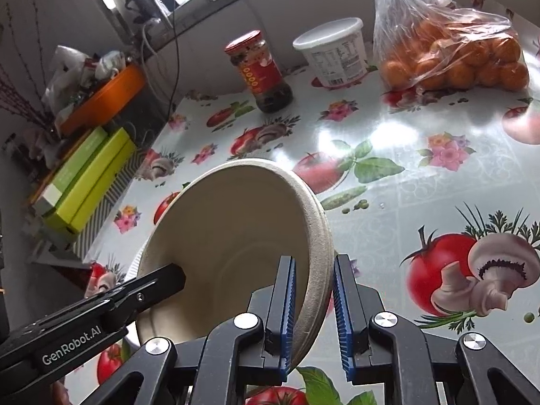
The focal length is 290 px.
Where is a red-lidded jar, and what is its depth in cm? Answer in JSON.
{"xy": [249, 52], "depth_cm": 40.4}
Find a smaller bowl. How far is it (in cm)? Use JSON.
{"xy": [246, 214], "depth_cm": 17.6}
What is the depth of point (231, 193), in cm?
17.4
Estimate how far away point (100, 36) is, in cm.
58.2
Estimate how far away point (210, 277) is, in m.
0.18
